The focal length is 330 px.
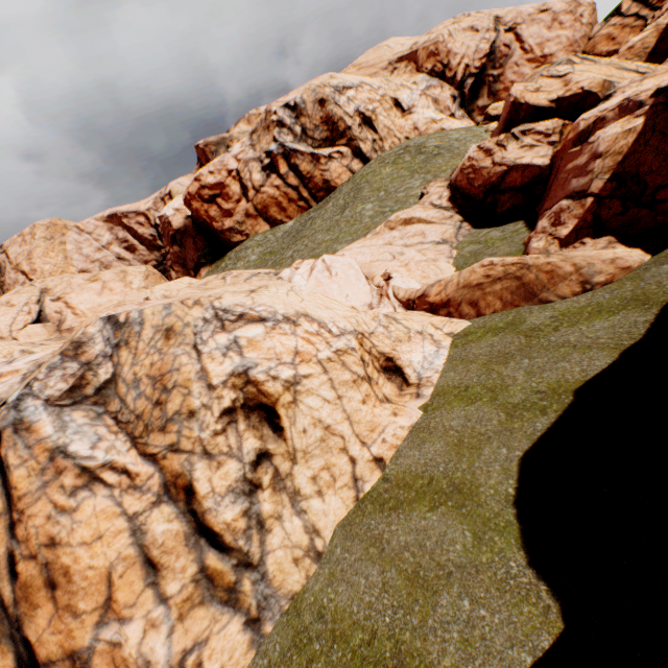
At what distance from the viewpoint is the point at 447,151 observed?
119 ft

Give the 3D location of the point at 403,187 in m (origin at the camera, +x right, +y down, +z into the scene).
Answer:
(6.56, -13.86, 31.58)

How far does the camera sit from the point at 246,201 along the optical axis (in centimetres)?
4566

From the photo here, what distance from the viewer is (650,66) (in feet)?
69.3

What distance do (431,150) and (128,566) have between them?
42.8 m

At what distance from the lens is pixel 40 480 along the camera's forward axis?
7059 millimetres

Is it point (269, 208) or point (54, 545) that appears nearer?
point (54, 545)

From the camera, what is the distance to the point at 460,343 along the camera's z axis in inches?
453

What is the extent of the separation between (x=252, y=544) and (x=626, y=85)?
89.6 ft

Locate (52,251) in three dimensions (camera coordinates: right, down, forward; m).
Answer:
(-56.16, -16.57, 66.69)

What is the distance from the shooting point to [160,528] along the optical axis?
6.89m

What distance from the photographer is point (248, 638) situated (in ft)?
21.9

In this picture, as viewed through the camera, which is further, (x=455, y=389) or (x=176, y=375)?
(x=455, y=389)

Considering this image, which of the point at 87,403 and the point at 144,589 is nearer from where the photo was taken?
the point at 144,589

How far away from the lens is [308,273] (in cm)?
1552

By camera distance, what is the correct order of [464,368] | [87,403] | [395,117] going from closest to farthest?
[87,403], [464,368], [395,117]

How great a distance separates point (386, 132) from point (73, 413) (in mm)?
51576

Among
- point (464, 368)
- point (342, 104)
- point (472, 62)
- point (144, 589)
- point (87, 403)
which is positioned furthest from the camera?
point (472, 62)

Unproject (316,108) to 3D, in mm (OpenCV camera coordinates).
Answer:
(-2275, -29853, 44125)

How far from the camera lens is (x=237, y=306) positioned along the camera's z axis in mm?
9141

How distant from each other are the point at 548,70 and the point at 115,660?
32.4 metres

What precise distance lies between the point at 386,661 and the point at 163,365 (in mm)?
7301

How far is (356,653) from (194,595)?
3.34m
